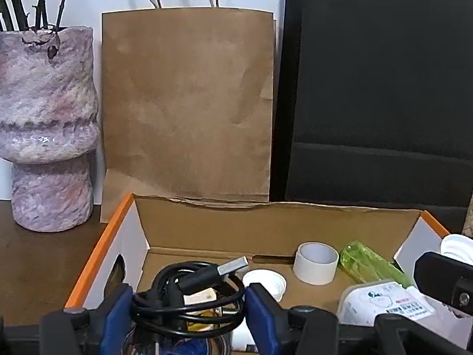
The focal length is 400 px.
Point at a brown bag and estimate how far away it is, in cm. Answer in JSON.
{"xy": [188, 106], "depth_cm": 45.2}
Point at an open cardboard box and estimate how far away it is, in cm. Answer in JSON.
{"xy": [246, 212], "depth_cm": 41.5}
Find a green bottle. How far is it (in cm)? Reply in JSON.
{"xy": [371, 263], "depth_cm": 38.0}
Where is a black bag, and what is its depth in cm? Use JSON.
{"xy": [390, 84], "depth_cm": 38.6}
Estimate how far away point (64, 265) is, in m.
0.411
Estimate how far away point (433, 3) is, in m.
0.347
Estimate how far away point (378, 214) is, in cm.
40.3
